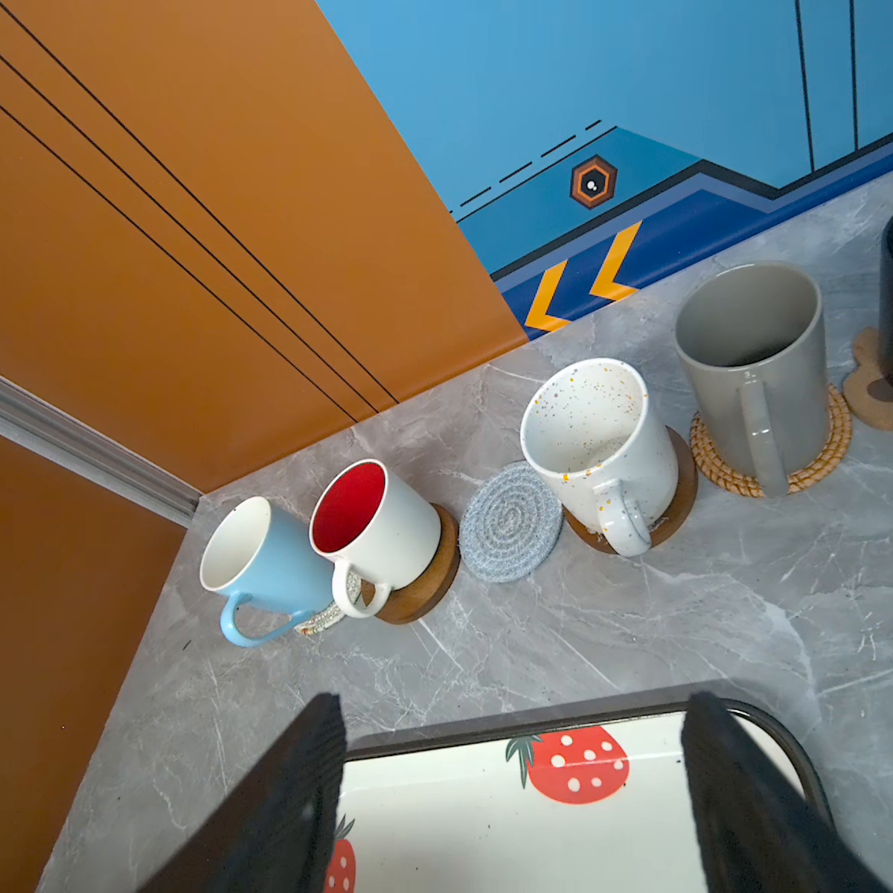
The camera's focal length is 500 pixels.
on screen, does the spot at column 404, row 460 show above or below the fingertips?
above
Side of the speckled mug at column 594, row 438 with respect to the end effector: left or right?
right
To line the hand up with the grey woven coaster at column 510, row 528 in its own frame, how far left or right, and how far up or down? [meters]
left: 0.005 meters, then down: 0.178 meters
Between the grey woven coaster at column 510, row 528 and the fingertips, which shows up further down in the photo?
the fingertips
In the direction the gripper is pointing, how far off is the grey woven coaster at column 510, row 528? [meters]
approximately 0.292 meters
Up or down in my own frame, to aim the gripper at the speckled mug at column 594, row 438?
down
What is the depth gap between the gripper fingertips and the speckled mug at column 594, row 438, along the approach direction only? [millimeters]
approximately 293 millimeters
